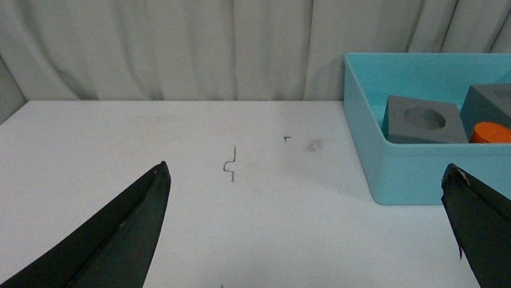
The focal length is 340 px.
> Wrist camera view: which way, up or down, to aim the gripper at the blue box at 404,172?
Head down to aim at the blue box at 404,172.
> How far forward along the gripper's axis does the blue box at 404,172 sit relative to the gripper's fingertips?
Close to 20.5 centimeters.
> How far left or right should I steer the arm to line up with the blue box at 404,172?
Roughly 14.5 centimeters right.
